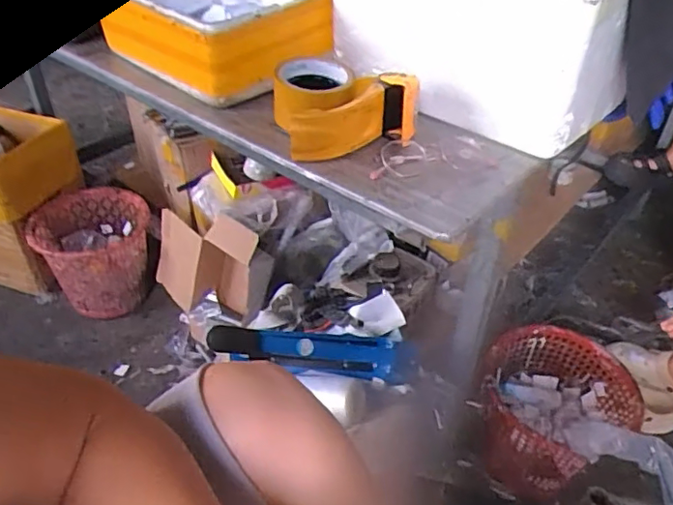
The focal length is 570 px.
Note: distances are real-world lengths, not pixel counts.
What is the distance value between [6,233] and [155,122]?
45.6cm

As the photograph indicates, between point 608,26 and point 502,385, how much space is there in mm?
769

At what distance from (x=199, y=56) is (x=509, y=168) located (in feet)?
1.243

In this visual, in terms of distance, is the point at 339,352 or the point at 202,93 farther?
the point at 339,352

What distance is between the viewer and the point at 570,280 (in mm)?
1520

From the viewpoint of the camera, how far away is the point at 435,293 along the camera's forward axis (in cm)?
129.8

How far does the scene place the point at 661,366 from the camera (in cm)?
131.5

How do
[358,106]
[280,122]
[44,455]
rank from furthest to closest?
[280,122] > [358,106] > [44,455]

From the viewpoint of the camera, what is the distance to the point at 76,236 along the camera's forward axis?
1437mm

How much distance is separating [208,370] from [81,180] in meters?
1.284

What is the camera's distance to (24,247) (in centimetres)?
142.3

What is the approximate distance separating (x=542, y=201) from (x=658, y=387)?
1.958 feet

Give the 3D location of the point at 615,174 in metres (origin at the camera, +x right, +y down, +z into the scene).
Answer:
(0.840, -0.234, 1.724)

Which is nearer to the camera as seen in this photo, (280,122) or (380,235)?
(280,122)

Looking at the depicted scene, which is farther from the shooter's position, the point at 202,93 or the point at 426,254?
the point at 426,254

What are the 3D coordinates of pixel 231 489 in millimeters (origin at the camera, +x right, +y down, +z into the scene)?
(-68, 154, 373)

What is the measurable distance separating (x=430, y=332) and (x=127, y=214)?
81.7 centimetres

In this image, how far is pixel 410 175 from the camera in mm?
604

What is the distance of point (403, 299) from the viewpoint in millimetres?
1235

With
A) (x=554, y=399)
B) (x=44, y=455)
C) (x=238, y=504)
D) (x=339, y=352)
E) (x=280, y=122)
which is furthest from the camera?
(x=554, y=399)

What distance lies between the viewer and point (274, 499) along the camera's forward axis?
1.253ft

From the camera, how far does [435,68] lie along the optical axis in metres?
1.091

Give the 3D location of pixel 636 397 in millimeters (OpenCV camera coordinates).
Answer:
(564, 272, 1076)
